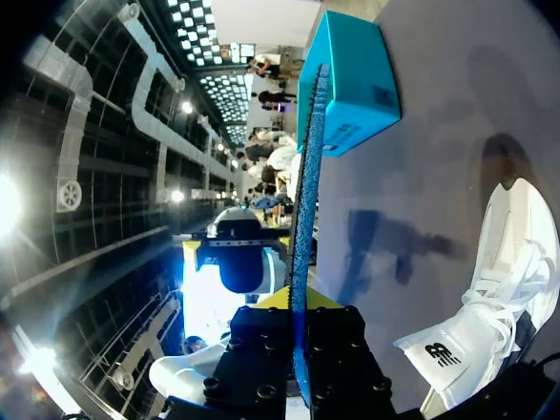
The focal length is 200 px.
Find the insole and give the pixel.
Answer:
(302,169)

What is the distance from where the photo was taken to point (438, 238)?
0.743 ft

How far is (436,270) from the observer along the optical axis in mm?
223

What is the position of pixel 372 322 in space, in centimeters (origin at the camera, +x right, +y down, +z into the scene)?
(21.5, 26.8, 38.7)

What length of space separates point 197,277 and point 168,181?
17.589ft

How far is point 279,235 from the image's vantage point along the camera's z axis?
11.10 inches

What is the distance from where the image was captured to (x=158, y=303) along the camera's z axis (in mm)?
5054

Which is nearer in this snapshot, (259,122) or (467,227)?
(467,227)

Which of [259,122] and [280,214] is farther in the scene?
[259,122]

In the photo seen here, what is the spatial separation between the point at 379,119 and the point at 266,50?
255.11 inches

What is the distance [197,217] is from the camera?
735.0cm

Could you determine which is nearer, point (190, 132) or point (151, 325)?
point (151, 325)

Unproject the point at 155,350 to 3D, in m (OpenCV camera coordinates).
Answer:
(-3.938, 4.181, 4.079)

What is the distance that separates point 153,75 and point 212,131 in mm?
3789

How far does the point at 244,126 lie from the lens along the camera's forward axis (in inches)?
289.18

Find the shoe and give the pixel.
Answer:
(495, 304)

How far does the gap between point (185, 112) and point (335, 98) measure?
773.9 cm

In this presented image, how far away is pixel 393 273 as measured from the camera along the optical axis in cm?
33.7

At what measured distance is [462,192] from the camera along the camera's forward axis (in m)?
0.18
